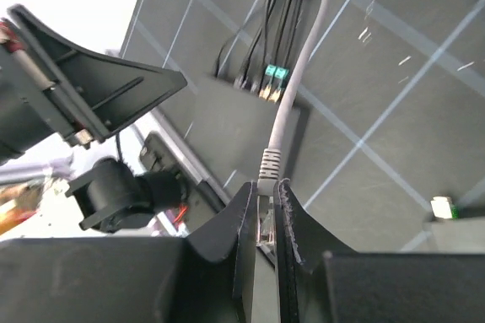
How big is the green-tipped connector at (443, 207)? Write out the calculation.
Real size ≈ 1.9 cm
Edges: (432, 207), (455, 207)
Size in the image = 455 - 432 = 23 px
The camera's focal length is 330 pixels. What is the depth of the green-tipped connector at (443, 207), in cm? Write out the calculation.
Distance = focal length × real size / size in the image = 330 × 1.9 / 23 = 27.3 cm
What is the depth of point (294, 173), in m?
0.39
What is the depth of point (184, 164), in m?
0.51
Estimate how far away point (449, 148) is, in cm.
29.1
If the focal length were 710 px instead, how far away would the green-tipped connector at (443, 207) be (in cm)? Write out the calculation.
Distance = focal length × real size / size in the image = 710 × 1.9 / 23 = 58.7 cm
